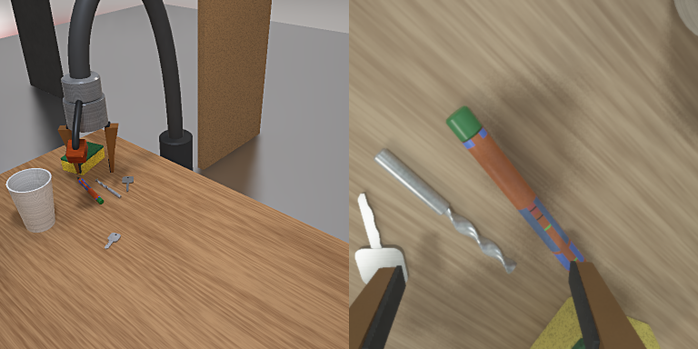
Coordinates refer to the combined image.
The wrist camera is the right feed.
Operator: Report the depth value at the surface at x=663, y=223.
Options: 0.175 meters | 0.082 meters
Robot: 0.175 meters
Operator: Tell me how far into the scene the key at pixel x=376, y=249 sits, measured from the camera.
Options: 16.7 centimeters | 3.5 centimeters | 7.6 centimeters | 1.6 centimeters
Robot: 16.7 centimeters
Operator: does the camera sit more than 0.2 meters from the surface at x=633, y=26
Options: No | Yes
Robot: No
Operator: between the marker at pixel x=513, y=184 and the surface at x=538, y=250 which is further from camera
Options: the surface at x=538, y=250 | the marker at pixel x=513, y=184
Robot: the surface at x=538, y=250
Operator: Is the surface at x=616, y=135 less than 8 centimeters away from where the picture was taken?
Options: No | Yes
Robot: No
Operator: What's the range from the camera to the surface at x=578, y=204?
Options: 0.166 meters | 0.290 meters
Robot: 0.166 meters
